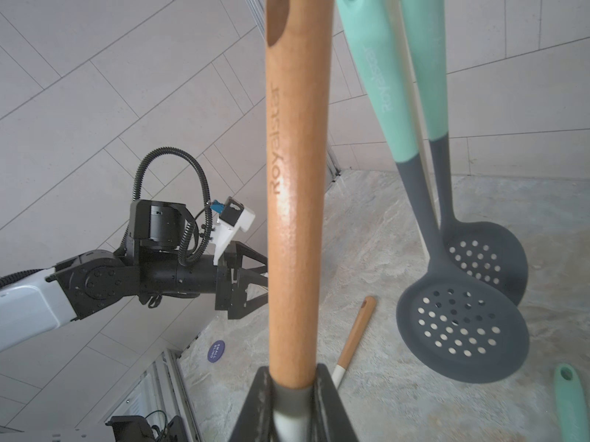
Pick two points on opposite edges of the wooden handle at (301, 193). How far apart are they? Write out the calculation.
True size ~ 1.4 cm
Edges: (267, 192), (323, 195)
Size in the image = sqrt((323 - 267)**2 + (195 - 192)**2) = 56 px
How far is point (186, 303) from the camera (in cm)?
70.6
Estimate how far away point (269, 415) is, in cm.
6.6
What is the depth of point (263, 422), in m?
0.062
